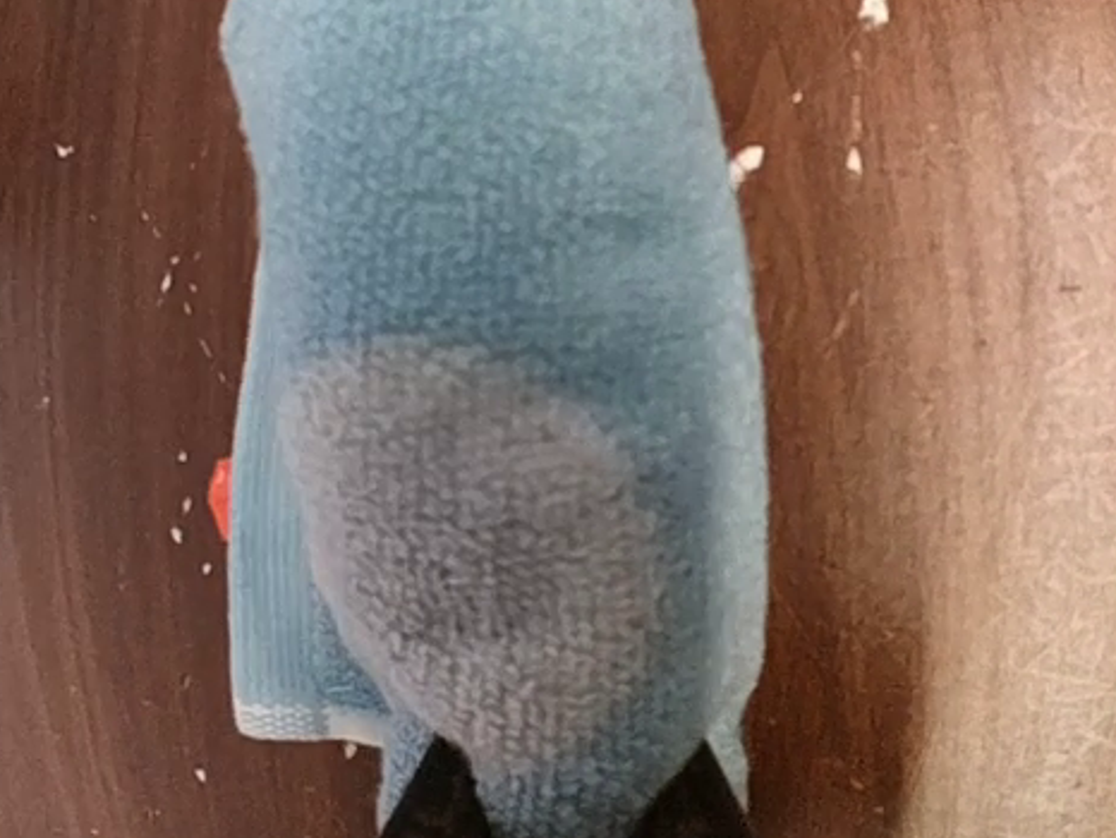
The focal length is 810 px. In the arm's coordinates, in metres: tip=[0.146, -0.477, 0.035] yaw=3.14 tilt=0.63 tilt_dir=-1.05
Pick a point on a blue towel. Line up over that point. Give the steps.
Blue towel: at (499, 515)
Going straight down, the gripper lands at: (567, 741)
Gap right in the picture ~ 0.005 m (measured parallel to the ground, though from here the point appears left of the landing spot)
Gap up in the picture ~ 0.034 m
Picture right, in the arm's axes = (cos(yaw), sin(yaw)) = (cos(3.14), sin(3.14)) = (-1.000, 0.002)
Picture up, in the arm's axes = (-sin(yaw), cos(yaw)) = (-0.002, -1.000)
Move = gap right * picture right + gap up * picture up = 0.005 * (-1.000, 0.002) + 0.034 * (-0.002, -1.000) = (-0.005, -0.034) m
Goal = tip + move = (0.146, -0.477) + (-0.005, -0.034) = (0.141, -0.511) m
Length of the move = sqrt((-0.005)**2 + (-0.034)**2) = 0.034 m
Lined up before the move (within 0.02 m)? 0.034 >= 0.02, so no
